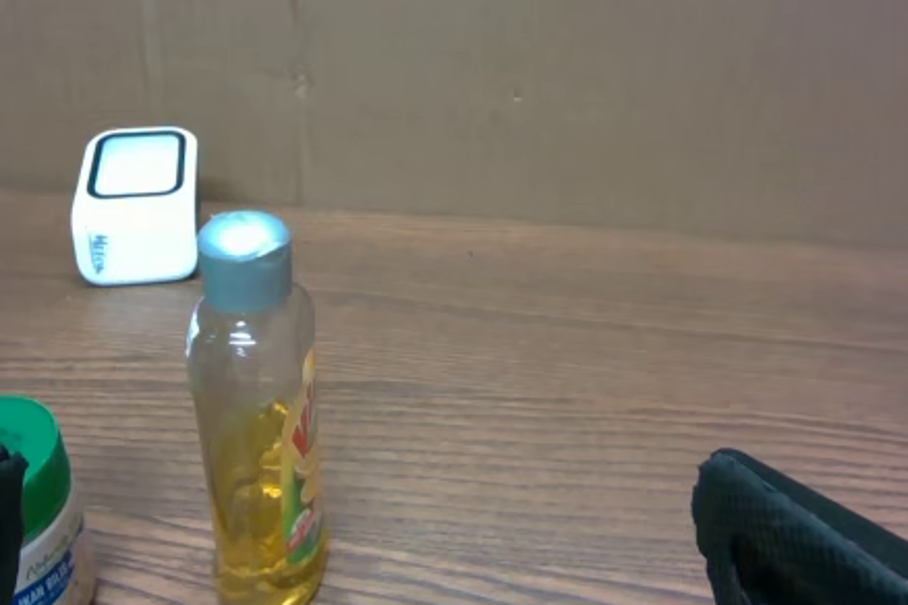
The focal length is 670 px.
1. Tell me the sideways distance I'd have to cover to line up with the green-lidded jar at pixel column 11, row 421. In cm, please. Digits only. Positive means left.
+13.9
2. Does the ray from the fingers go within 4 cm of the yellow bottle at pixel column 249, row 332? (Y/N)
N.
3. Determine if the end effector, advanced 6.5 cm along its pointing direction, would still be short of the yellow bottle. (Y/N)
Y.
4. How far is it, along the gripper's heading, from the fingertips to the green-lidded jar at pixel column 11, row 421 (cm)? Digits only.
12.8
